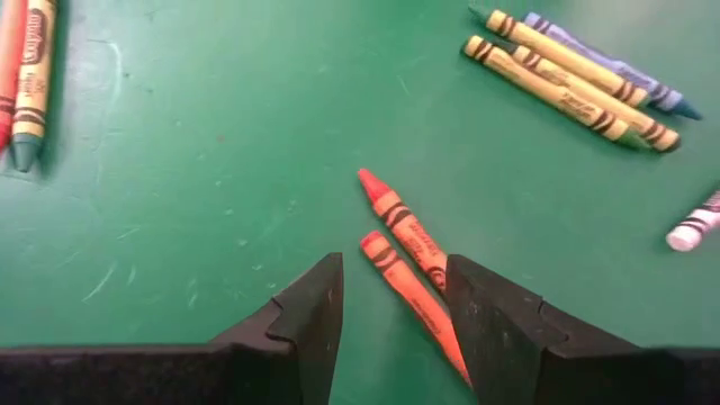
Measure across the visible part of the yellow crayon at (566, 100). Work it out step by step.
Real size ≈ 9.0 cm
Endpoints: (467, 41), (646, 148)
Size in pixels = √((646 − 467)² + (148 − 41)²) = 209 px
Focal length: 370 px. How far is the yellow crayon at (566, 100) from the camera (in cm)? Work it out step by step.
Distance from the camera = focal length × real size ÷ size in pixels = 370 × 9.0 ÷ 209 = 15.9 cm
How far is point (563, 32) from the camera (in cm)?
16.9
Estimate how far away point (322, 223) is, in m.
0.138
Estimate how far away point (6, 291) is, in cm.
12.3
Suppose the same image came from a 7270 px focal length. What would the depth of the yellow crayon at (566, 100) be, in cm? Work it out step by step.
Distance from the camera = focal length × real size ÷ size in pixels = 7270 × 9.0 ÷ 209 = 313.1 cm
